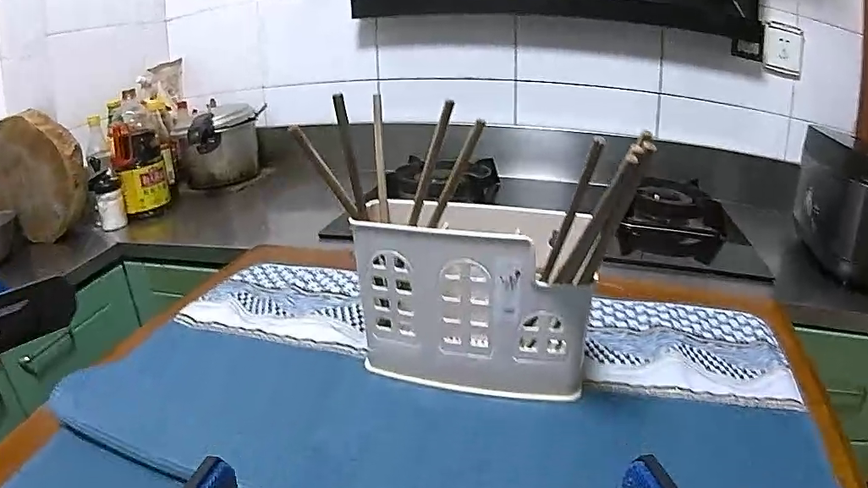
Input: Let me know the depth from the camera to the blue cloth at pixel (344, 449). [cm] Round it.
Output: 38 centimeters
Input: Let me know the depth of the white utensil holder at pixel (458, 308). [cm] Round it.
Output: 40 centimeters
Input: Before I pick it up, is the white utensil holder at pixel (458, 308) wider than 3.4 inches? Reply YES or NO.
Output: YES
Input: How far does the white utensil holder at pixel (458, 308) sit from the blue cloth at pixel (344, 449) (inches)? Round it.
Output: 5 inches
